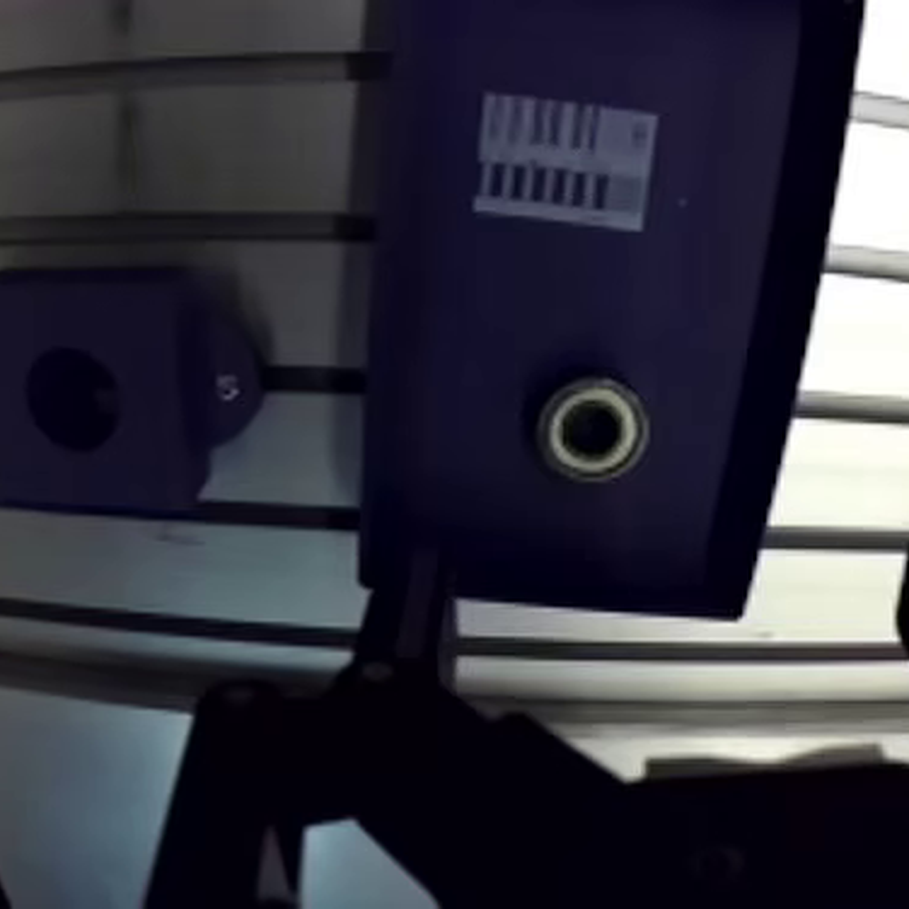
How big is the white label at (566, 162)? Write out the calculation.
Actual size ≈ 5.0 cm
Edge pixels: (479, 152), (650, 172)
Size in the image = sqrt((650 - 479)^2 + (172 - 152)^2) = 172 px
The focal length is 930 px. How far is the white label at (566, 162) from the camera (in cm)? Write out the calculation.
Distance = focal length * actual size / size in the image = 930 * 5.0 / 172 = 27.0 cm
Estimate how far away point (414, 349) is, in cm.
28.4
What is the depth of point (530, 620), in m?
0.332
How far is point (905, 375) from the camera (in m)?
0.294
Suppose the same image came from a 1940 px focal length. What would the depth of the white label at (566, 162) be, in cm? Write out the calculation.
Distance = focal length * actual size / size in the image = 1940 * 5.0 / 172 = 56.4 cm
